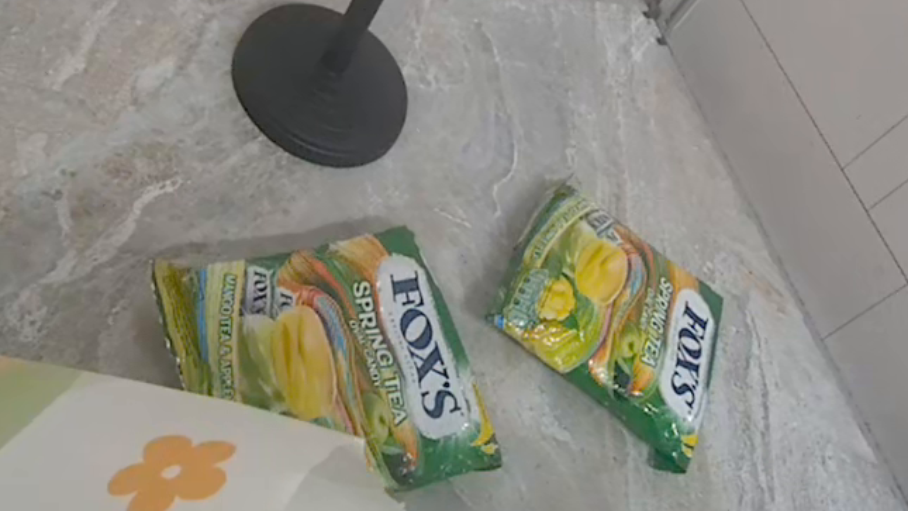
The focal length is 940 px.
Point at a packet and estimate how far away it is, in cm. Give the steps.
Location: (617, 320)
Opposite edges: (518, 248), (704, 394)
Size in pixels = sqrt((704 - 518)^2 + (394 - 248)^2) = 236 px
Actual size ≈ 14.1 cm
Depth = focal length * actual size / size in pixels = 940 * 14.1 / 236 = 56.2 cm
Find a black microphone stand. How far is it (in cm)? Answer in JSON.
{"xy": [316, 73], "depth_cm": 57.7}
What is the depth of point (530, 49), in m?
0.701
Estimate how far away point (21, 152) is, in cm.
47.0
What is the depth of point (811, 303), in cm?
76.2
